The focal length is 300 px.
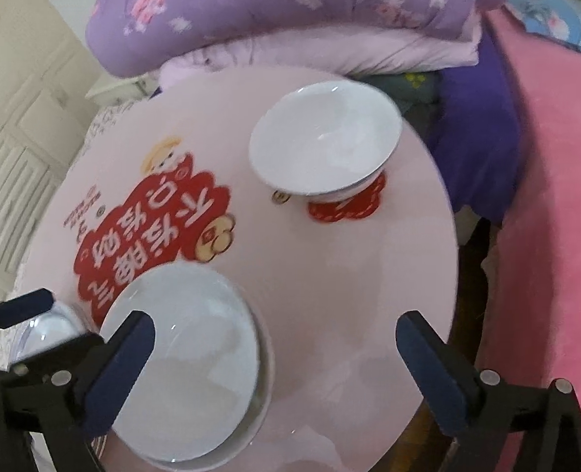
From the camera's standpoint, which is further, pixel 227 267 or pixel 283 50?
pixel 283 50

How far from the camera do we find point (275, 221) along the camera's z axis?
26.0 centimetres

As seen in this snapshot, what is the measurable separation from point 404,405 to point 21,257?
2066 mm

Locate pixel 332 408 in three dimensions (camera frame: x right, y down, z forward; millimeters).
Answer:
(30, 116, 178)

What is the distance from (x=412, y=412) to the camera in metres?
0.160

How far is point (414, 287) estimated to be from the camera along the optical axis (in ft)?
0.653

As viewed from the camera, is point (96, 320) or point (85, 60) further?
point (85, 60)

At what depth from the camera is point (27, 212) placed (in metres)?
1.322

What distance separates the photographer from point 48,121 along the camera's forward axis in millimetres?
1333

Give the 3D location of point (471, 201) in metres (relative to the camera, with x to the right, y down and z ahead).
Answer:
(0.375, -0.068, 0.540)

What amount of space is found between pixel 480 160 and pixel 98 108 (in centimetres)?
218.1

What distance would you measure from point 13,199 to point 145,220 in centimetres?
173.9

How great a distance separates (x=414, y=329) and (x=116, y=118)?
156.9 centimetres

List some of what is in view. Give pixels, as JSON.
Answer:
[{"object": "stacked plates", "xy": [186, 367]}]

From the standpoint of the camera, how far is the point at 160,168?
0.346m

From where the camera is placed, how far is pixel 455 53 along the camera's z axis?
43.9 centimetres

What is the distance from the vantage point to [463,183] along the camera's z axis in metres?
0.504
